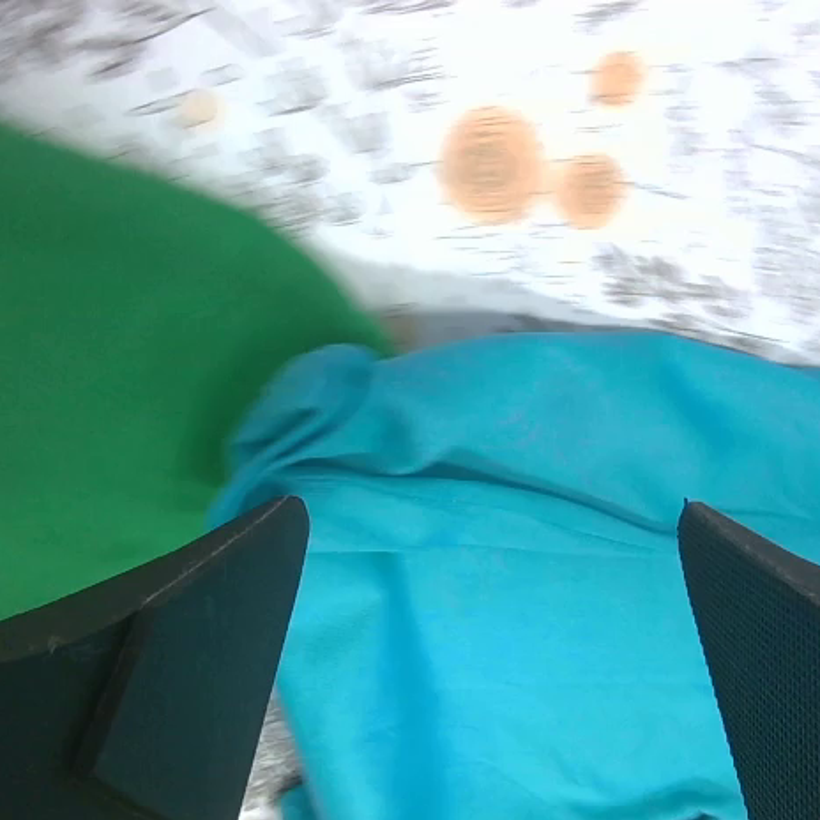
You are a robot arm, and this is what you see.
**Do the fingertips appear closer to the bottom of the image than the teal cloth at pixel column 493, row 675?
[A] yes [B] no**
[B]

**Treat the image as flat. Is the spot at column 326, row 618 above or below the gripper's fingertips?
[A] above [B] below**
[B]

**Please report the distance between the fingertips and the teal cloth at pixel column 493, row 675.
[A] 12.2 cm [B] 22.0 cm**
[B]

